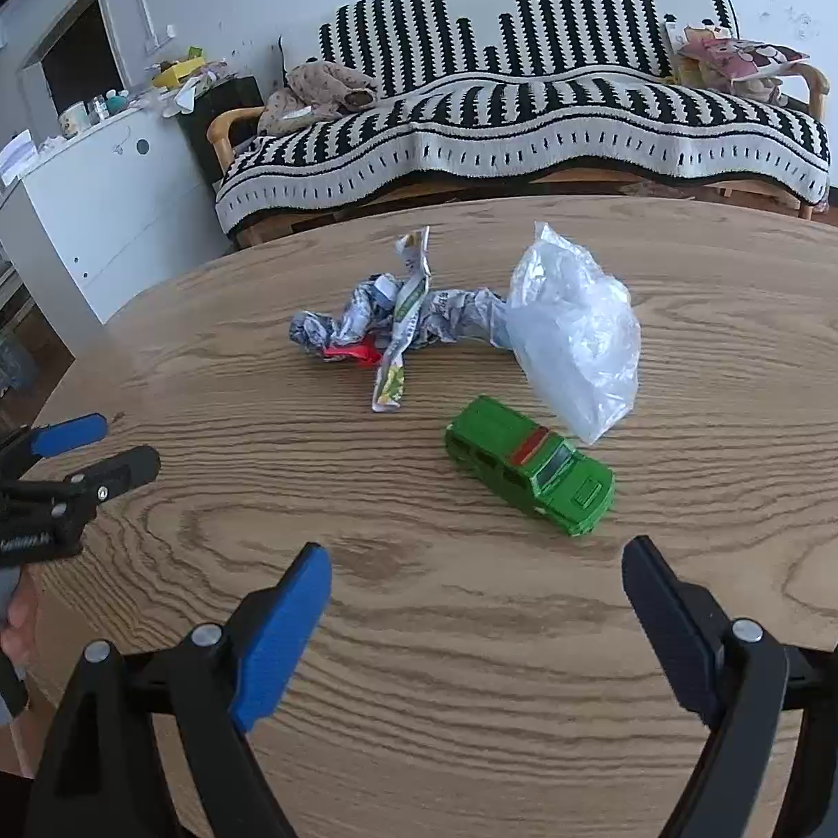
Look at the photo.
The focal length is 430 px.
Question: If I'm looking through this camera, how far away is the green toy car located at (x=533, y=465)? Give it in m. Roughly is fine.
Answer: Roughly 0.17 meters from the viewpoint.

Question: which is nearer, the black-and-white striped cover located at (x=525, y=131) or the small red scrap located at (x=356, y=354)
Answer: The small red scrap is in front.

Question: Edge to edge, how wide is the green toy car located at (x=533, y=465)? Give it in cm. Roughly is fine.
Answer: Around 4 centimeters across.

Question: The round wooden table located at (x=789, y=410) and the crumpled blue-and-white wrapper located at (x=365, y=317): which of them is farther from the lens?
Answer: The crumpled blue-and-white wrapper is farther.

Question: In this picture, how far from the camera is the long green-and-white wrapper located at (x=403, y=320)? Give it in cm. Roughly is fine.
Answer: That's 23 centimeters.

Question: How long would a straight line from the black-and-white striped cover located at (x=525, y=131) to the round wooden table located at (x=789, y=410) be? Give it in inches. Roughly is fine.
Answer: Roughly 34 inches.

